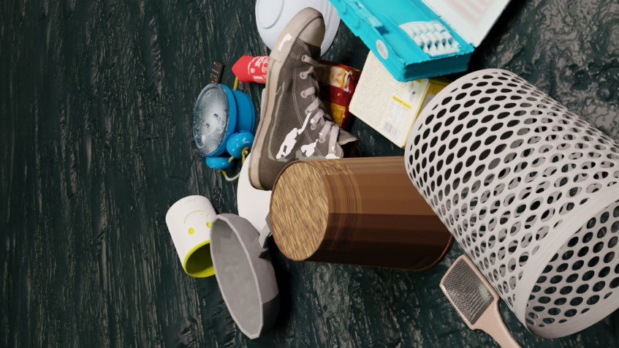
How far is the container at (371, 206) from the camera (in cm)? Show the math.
Opposite edges: (271, 234), (451, 234)
Actual size ≈ 19.4 cm
Apparent size = 451 − 271 = 180 px
Focal length ≈ 670 px
Distance = focal length × actual size ÷ apparent size = 670 × 19.4 ÷ 180 = 72.2 cm
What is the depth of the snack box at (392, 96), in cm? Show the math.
Opposite edges: (368, 53), (449, 83)
Actual size ≈ 9.8 cm
Apparent size = √((449 − 368)² + (83 − 53)²) = 86 px
Distance = focal length × actual size ÷ apparent size = 670 × 9.8 ÷ 86 = 76.3 cm
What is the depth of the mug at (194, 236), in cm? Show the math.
Opposite edges: (194, 195), (191, 277)
Actual size ≈ 13.1 cm
Apparent size = √((194 − 191)² + (277 − 195)²) = 82 px
Distance = focal length × actual size ÷ apparent size = 670 × 13.1 ÷ 82 = 107.0 cm
